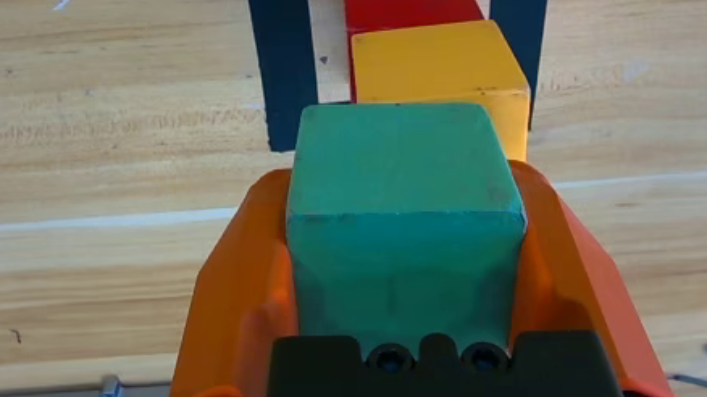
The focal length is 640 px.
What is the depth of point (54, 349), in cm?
31.3
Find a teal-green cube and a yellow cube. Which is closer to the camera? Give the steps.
Teal-green cube: pixel (405, 225), depth ≈ 10.7 cm
Yellow cube: pixel (462, 60), depth ≈ 15.9 cm
Comparison: 10.7 < 15.9
Answer: teal-green cube
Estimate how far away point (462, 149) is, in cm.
12.0
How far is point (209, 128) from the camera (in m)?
0.242
